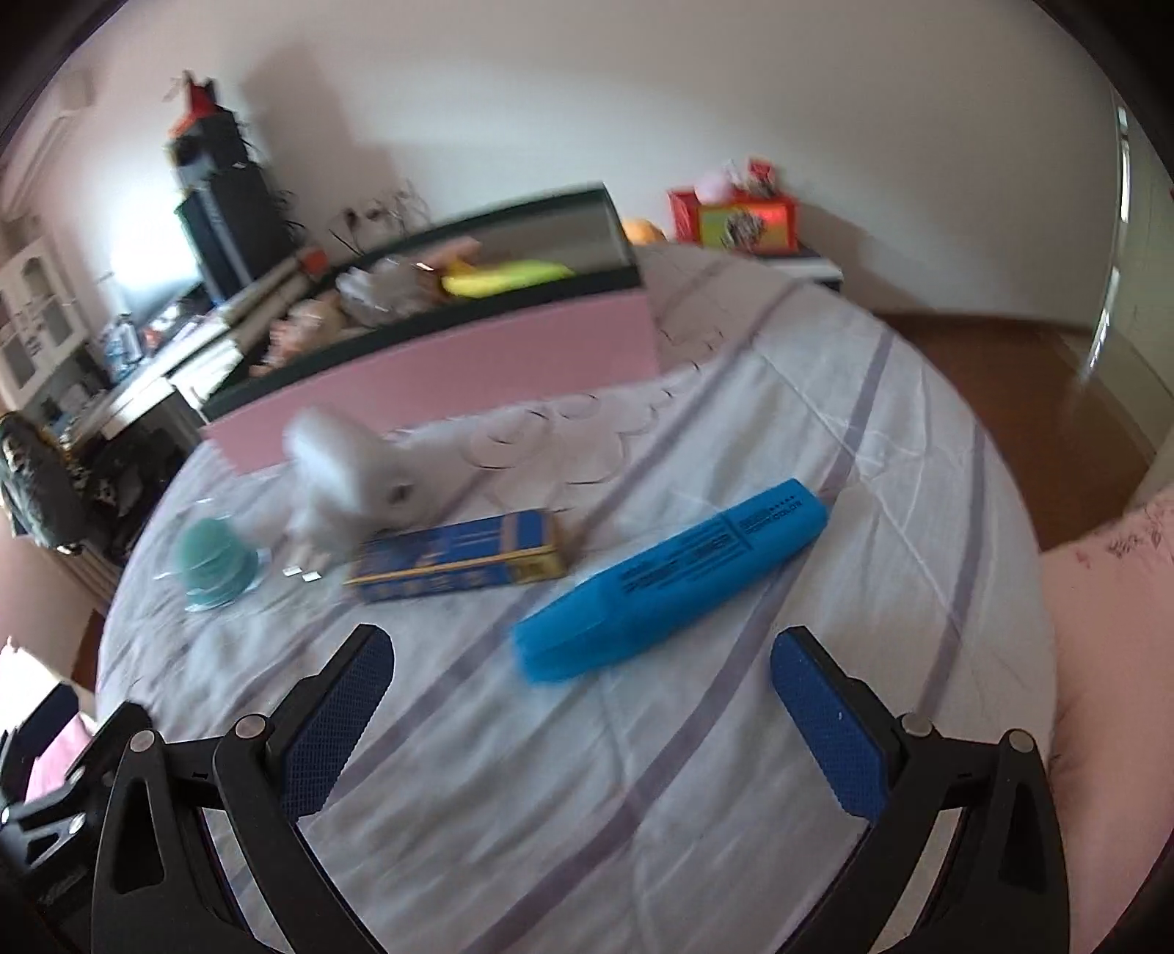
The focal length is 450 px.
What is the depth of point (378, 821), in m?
0.098
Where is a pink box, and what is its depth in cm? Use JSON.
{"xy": [588, 343], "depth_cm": 19.1}
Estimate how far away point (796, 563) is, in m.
0.127
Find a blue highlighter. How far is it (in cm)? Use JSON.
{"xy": [633, 604], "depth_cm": 11.8}
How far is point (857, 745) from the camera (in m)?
0.063
